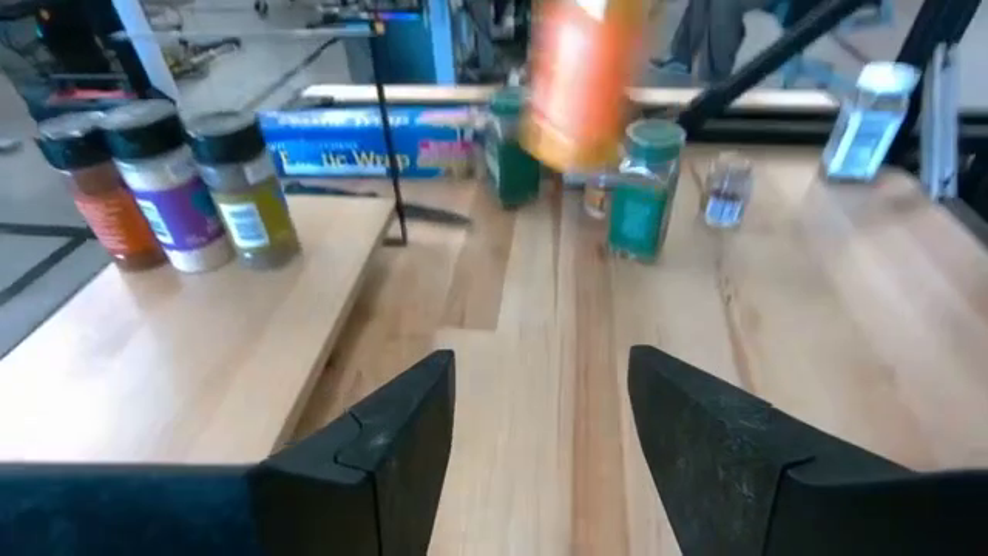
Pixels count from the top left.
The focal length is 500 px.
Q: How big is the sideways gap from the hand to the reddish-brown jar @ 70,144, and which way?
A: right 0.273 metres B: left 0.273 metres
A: B
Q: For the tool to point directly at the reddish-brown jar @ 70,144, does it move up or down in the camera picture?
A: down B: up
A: B
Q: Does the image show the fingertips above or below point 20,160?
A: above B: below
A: B
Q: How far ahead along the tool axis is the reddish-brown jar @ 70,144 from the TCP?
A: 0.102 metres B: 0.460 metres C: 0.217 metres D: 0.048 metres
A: C
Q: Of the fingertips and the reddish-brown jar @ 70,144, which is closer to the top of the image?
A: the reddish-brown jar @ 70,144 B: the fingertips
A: A
